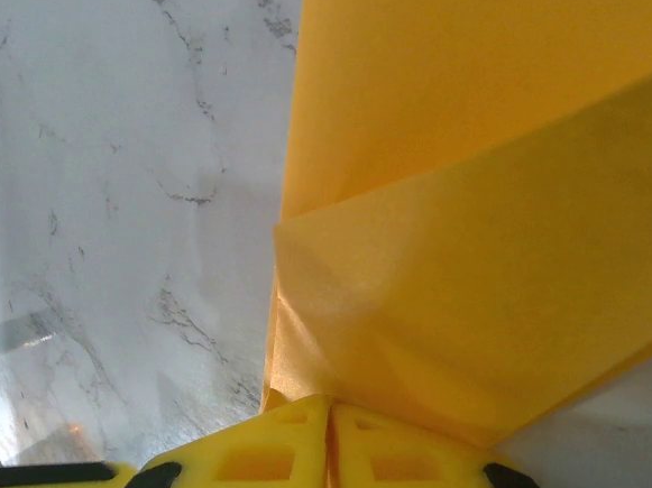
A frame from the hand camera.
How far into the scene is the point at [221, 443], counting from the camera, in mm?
70 millimeters
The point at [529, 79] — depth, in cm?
5.4 centimeters
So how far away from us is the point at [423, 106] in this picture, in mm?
64 millimeters
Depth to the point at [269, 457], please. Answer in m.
0.071 meters
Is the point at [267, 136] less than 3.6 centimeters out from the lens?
no
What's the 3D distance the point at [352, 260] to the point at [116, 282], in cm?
11.0 centimeters
